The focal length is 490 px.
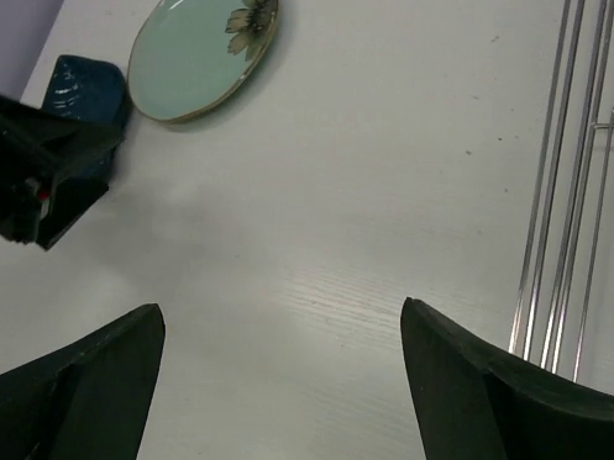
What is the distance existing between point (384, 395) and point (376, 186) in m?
0.154

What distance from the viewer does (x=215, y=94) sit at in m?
0.492

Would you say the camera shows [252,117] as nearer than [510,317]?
No

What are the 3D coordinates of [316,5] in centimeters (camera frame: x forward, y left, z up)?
(47.7, -0.9, 21.7)

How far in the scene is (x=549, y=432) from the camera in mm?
61

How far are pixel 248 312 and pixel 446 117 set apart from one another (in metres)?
0.215

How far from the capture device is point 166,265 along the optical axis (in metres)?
0.456

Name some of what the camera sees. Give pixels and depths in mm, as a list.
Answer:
- navy squarish plate [88, 88]: 567 mm
- dark flower [255, 19]: 497 mm

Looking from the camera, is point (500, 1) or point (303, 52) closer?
point (500, 1)

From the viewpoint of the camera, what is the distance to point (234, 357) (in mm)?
387

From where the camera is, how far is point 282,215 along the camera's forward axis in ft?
1.351

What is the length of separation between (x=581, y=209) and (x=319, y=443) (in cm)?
22.9

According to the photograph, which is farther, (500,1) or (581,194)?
(500,1)

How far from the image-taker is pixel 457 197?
34.5 centimetres

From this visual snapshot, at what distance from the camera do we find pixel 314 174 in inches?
16.15

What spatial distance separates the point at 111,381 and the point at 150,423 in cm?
33.8

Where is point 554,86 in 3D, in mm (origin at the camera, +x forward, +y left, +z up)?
(338, -169, 98)

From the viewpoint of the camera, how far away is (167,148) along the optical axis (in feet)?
1.677
